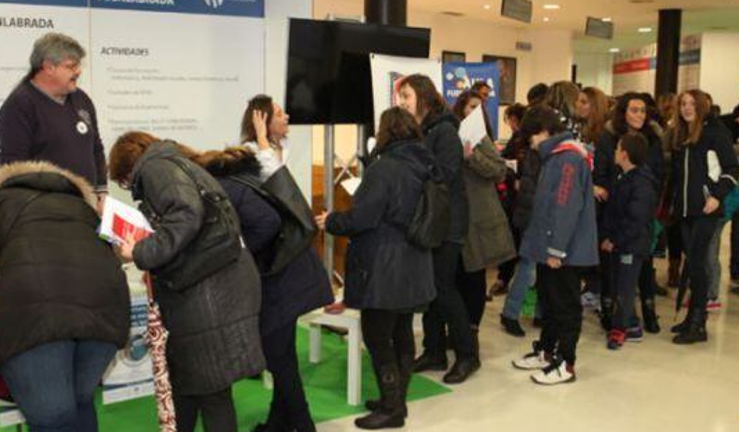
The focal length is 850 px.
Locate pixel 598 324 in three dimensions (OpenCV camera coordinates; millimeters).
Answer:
(1496, 712, 5588)

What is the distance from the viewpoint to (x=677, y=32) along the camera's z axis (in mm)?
13408

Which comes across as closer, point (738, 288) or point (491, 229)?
point (491, 229)

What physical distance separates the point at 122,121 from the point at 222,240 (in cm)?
239

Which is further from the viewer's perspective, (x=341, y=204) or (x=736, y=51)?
(x=736, y=51)

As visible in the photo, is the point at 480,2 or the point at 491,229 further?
the point at 480,2

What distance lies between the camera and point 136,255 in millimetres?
2562

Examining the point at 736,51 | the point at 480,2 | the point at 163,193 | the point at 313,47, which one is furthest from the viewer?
the point at 736,51

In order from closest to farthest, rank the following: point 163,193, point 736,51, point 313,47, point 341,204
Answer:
point 163,193
point 313,47
point 341,204
point 736,51

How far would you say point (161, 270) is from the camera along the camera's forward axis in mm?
2691

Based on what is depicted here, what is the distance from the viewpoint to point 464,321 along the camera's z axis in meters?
4.33

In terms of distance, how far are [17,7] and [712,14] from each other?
1268cm

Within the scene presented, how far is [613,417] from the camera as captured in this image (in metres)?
3.92

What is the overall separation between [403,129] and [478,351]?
1528 millimetres

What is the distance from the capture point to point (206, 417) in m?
2.89

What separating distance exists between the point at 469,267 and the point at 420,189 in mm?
1207

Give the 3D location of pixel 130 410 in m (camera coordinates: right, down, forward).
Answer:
(-1.11, 0.90, 3.87)

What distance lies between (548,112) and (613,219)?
41.1 inches

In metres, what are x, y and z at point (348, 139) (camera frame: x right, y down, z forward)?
(-0.32, -1.14, 12.64)

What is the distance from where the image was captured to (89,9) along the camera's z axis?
184 inches

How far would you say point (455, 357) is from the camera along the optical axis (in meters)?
4.44

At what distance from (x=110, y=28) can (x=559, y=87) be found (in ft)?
8.32

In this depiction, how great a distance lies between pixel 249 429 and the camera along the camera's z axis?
3686 millimetres
